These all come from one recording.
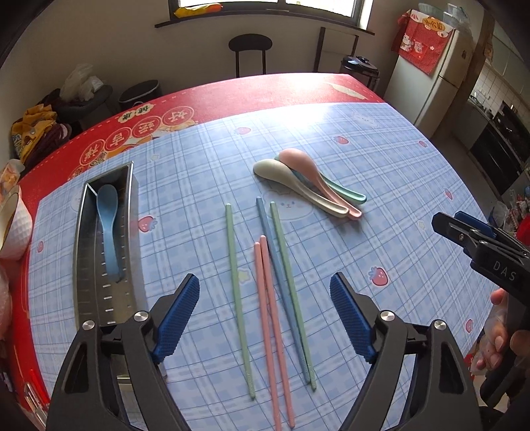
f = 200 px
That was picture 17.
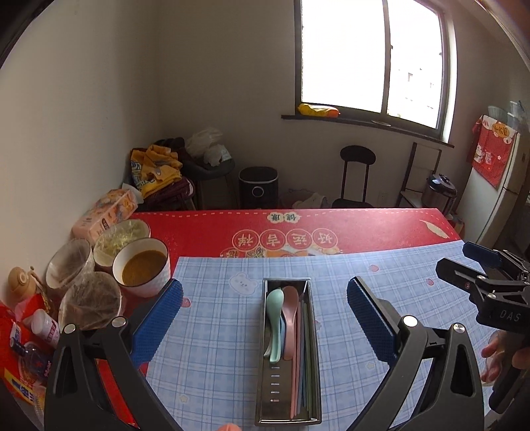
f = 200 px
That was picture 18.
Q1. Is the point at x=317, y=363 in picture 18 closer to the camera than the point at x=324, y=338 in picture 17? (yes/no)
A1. No.

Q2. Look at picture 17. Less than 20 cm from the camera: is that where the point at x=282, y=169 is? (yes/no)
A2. No.

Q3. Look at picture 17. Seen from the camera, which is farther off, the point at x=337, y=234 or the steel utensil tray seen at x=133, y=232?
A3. The point at x=337, y=234.

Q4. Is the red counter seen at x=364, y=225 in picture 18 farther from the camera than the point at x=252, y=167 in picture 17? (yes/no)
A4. Yes.

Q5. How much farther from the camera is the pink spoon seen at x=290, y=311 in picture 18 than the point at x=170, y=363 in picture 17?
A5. 19.9 cm.

